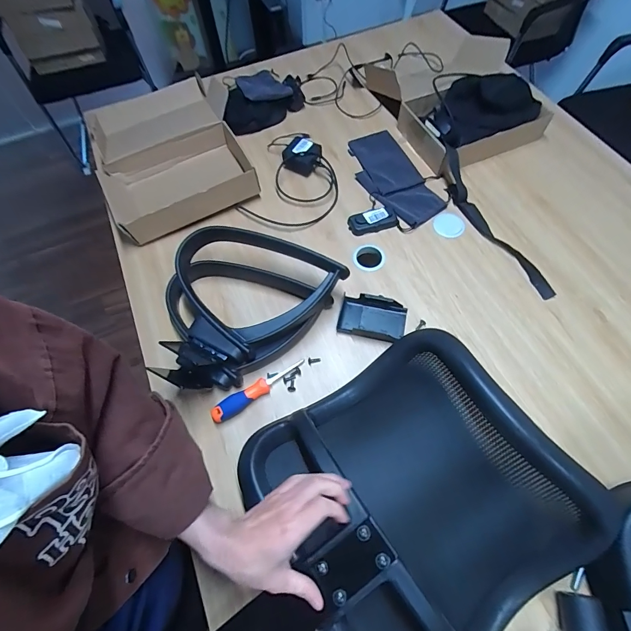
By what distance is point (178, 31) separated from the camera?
7.033 feet

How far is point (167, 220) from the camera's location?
30.69 inches

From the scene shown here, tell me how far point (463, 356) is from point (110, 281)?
187.3 cm

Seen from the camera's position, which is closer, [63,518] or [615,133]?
[63,518]

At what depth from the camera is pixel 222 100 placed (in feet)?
3.326

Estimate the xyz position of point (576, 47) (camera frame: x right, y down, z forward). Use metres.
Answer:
(1.274, -1.309, 1.693)

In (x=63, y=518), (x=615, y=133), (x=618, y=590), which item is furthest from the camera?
(x=615, y=133)

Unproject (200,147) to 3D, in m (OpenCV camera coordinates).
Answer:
(-0.299, -0.439, 0.904)

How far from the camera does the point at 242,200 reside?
32.46 inches

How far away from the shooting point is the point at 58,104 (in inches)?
72.45

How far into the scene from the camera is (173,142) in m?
0.885

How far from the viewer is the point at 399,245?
77.5 centimetres

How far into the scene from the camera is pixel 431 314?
0.691 meters

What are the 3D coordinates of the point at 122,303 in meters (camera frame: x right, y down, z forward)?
(-0.930, -0.057, 1.673)

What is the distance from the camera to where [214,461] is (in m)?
0.580

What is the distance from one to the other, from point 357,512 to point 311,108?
1015mm

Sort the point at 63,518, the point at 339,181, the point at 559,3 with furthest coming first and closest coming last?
the point at 559,3 → the point at 339,181 → the point at 63,518

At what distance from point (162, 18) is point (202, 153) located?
1.816 m

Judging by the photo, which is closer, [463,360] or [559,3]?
[463,360]

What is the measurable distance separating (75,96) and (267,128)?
1.478 m

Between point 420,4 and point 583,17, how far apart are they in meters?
0.918

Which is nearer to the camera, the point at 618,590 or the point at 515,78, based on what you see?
the point at 618,590

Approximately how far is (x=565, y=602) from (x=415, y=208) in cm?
73.5
